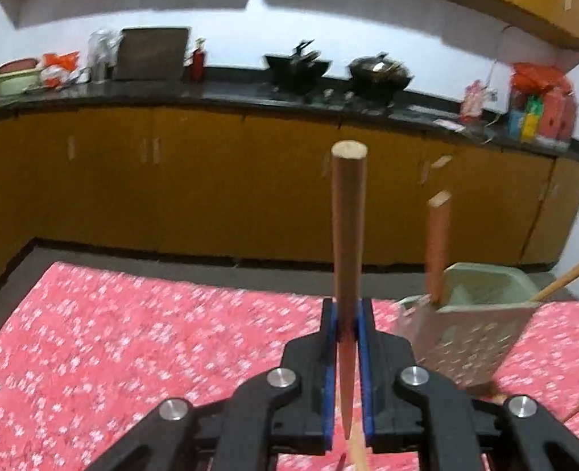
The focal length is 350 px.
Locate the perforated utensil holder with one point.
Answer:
(468,337)

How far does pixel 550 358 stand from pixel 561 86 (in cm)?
196.6

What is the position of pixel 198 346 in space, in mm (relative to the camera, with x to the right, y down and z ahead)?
(-107, 127, 381)

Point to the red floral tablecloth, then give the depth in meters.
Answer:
[120, 341], 0.365 meters

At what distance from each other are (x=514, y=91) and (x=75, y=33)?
8.953 feet

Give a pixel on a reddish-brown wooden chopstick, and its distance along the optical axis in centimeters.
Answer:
[348, 240], 8.6 centimeters

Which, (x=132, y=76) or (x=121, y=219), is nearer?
(x=121, y=219)

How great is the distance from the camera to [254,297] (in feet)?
1.538

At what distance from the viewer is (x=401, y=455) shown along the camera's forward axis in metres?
0.272

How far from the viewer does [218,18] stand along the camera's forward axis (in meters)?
1.590

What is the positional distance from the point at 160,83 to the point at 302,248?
1.070 m

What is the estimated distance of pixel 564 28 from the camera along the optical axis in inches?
48.69

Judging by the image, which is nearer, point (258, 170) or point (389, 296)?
point (258, 170)

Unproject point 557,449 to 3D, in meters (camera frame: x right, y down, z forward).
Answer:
(0.052, 0.046, 0.046)

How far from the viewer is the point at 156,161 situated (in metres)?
1.370

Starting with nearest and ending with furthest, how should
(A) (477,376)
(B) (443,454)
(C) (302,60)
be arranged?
1. (B) (443,454)
2. (A) (477,376)
3. (C) (302,60)

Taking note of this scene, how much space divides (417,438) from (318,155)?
4.528 feet

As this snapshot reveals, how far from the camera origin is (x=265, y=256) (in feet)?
5.296

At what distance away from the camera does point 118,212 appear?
147.0 centimetres

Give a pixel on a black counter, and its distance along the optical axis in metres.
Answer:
[234,95], 1.366 metres

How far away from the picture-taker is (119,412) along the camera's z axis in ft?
0.931
